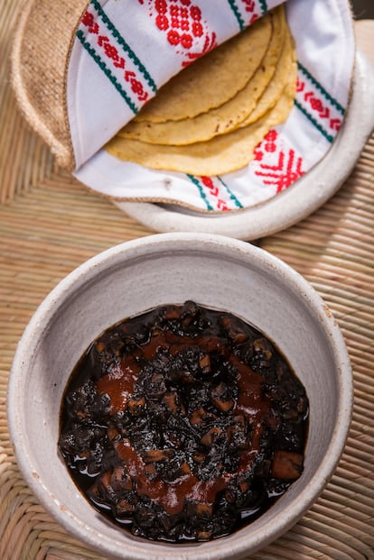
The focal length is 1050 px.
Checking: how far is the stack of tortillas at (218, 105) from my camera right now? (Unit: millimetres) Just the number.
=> 664
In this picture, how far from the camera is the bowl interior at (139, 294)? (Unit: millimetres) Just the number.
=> 576
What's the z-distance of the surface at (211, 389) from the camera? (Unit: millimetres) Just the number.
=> 534
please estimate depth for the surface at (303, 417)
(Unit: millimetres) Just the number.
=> 540
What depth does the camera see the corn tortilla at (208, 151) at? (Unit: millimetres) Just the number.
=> 667
